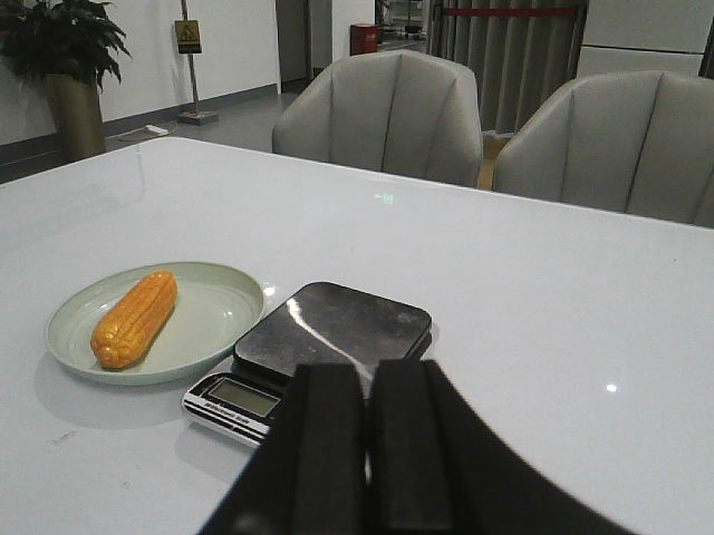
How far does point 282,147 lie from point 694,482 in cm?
103.5

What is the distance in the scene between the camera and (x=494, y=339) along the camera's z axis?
1.758 feet

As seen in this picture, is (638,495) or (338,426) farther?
(638,495)

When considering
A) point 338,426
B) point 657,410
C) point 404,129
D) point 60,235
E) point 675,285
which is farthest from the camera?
point 404,129

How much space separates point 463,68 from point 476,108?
12.3 cm

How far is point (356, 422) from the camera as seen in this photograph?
0.300 ft

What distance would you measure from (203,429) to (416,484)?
1.261ft

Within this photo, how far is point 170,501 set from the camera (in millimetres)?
371

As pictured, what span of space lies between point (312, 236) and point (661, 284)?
0.43 m

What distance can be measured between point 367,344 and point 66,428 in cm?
24.4

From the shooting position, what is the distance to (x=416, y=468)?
83 mm

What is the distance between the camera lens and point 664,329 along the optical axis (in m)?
0.55

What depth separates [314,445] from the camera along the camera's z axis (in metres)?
0.09

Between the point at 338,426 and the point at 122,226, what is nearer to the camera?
the point at 338,426

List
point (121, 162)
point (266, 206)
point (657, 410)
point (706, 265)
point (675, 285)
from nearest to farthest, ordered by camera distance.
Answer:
point (657, 410)
point (675, 285)
point (706, 265)
point (266, 206)
point (121, 162)

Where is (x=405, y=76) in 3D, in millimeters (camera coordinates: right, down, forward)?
(117, -401, 1238)

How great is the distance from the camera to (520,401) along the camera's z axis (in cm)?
45.7

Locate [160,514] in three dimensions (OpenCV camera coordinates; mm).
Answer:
(-126, 170, 362)

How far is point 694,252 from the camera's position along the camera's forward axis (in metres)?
0.71

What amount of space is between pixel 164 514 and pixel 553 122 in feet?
3.23

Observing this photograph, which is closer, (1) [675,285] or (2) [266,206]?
(1) [675,285]

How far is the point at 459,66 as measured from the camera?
1223 millimetres

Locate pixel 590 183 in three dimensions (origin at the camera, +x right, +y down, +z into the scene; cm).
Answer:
(47.0, -14.1, 109.5)
